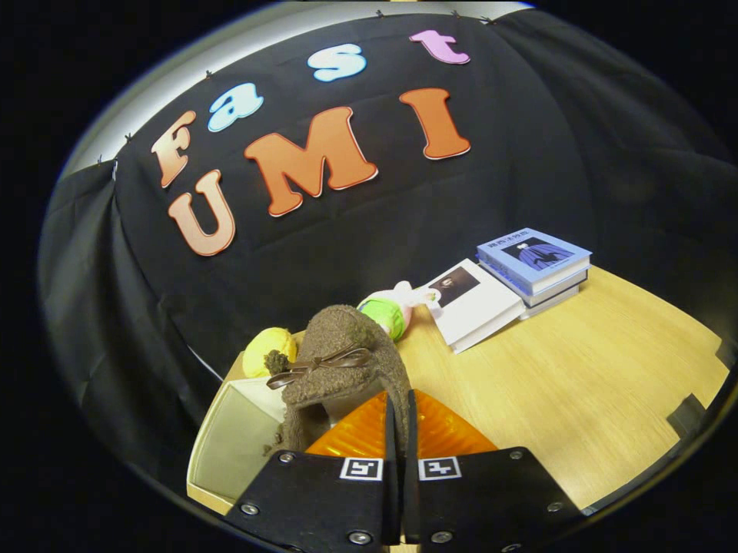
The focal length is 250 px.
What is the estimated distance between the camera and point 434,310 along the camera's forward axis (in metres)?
0.547

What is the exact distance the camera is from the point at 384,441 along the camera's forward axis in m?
0.084

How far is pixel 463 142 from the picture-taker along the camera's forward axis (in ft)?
2.158

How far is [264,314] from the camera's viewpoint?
878mm

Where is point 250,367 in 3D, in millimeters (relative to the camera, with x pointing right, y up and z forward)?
(-310, -257, 553)

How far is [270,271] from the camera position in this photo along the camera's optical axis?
32.11 inches

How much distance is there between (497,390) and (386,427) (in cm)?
31.2

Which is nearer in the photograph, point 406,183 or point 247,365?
point 247,365

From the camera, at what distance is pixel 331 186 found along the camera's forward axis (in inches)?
28.12

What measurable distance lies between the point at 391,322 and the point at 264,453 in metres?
0.381

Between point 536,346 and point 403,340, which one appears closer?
point 536,346

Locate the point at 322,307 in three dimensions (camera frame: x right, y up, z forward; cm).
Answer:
(-16.5, -12.3, 86.6)

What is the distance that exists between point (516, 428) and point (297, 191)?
83.3 cm

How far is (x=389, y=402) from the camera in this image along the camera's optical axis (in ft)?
0.394

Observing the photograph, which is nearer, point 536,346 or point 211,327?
point 536,346

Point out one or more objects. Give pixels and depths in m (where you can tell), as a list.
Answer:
- orange lid (441,435): 0.085 m
- pale box (231,445): 0.254 m
- brown fuzzy shoe (333,360)

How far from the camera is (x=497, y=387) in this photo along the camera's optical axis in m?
0.317

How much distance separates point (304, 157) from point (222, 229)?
385 mm
